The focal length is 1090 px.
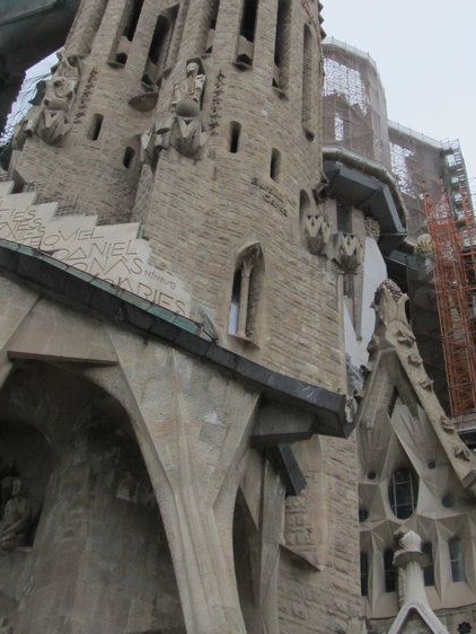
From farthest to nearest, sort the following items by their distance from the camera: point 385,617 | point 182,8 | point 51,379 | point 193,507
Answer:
point 182,8 > point 385,617 > point 51,379 > point 193,507

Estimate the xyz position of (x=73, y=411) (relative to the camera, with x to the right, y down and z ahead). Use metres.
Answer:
(-1.78, 1.01, 12.00)

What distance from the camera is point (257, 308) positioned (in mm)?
14318

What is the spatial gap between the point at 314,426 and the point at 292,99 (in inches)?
343

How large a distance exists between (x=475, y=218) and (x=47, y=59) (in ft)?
44.1

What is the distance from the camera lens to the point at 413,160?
123 feet

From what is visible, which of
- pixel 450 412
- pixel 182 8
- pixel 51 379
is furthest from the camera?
pixel 450 412

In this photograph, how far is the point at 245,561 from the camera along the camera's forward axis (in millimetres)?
11502

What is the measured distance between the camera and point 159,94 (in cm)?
1954

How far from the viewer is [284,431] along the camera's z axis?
11.1m

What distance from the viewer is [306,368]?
46.6 ft

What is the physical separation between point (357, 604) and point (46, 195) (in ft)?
27.4

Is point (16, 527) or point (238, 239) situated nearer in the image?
point (16, 527)

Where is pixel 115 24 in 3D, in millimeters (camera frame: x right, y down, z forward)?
(-2537, -6054, 22268)

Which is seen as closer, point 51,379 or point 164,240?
point 51,379

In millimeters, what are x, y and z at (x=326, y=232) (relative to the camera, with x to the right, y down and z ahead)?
(1315, -1248, 16129)

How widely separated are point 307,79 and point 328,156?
27.4ft

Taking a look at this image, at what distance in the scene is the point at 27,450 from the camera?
41.4 ft

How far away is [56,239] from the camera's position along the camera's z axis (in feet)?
44.8

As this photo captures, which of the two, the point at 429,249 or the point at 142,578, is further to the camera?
the point at 429,249

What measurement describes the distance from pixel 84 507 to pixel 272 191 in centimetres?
636

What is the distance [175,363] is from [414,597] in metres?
3.28

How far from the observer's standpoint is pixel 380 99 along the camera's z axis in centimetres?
3516
